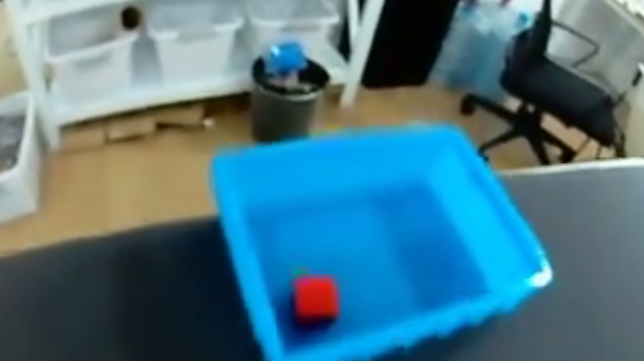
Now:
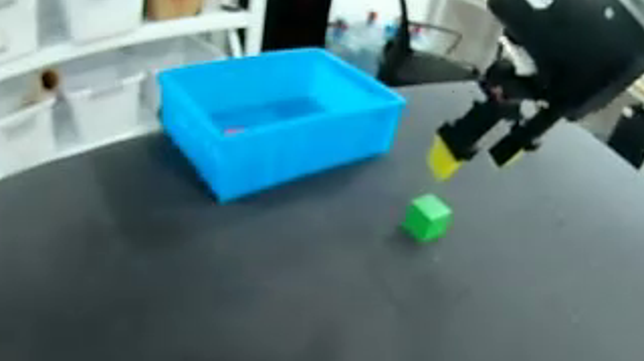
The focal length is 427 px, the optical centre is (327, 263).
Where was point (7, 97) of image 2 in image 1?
[88, 21]
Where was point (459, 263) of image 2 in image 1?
out of view
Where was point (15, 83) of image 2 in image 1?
[94, 12]
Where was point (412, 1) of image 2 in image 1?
out of view
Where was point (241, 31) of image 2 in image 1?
out of view
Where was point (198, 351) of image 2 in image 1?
out of view
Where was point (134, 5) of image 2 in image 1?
out of view
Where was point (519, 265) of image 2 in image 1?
out of view
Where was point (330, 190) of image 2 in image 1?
out of view
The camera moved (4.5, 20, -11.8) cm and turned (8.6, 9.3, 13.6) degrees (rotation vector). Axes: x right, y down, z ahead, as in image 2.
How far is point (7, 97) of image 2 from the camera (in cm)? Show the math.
Same point in image 1: (88, 21)
Lens distortion: too large to triangulate
Depth by eye ≈ 112.2 cm
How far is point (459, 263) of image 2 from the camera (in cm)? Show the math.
Same point in image 1: out of view, so can't triangulate
Depth by eye ≈ 38.5 cm
